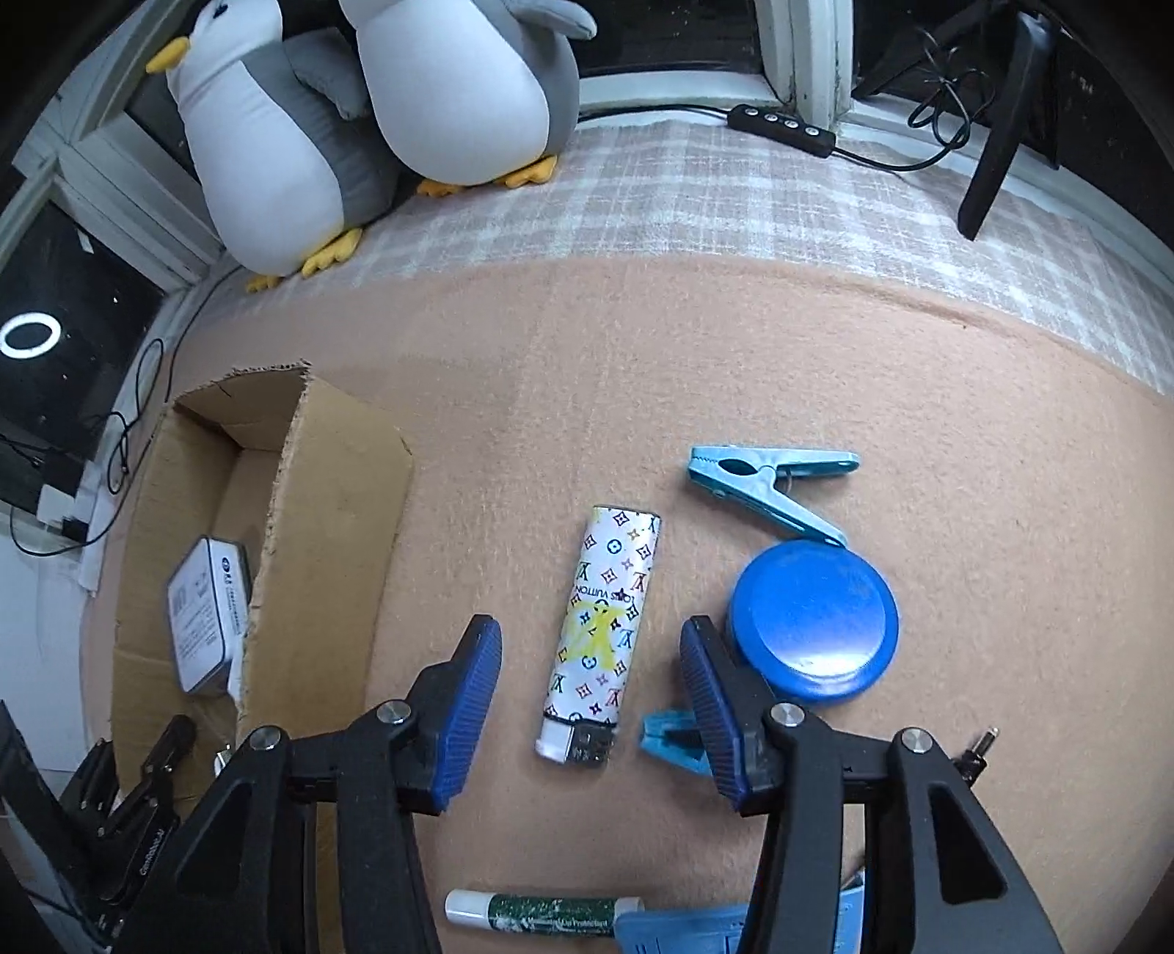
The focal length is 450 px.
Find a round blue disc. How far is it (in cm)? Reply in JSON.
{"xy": [813, 614], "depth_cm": 10.5}
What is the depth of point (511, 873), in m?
0.122
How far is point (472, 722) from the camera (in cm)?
8.9
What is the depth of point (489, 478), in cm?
16.6
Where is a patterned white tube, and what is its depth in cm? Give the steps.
Pixel: (593, 660)
Edge pixels: (562, 628), (634, 644)
Apparent size = sqrt((634 - 562)^2 + (644 - 628)^2) = 74 px
Real size ≈ 2.2 cm
Distance = focal length * real size / apparent size = 450 * 2.2 / 74 = 13.4 cm
